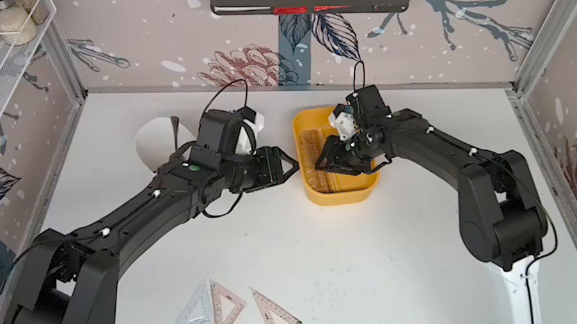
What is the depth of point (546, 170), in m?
1.09
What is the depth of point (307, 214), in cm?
100.5
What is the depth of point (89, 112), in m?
1.21
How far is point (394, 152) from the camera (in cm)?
77.1
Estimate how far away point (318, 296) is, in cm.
88.4
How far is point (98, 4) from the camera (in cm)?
109.4
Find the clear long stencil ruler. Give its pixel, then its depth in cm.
(310, 305), 86.8 cm
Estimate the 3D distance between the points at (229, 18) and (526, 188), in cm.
76.9
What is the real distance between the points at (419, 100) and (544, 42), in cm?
32.1
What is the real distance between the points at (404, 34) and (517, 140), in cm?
37.4
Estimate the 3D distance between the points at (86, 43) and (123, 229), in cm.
79.6
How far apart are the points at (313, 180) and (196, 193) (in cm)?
45.4
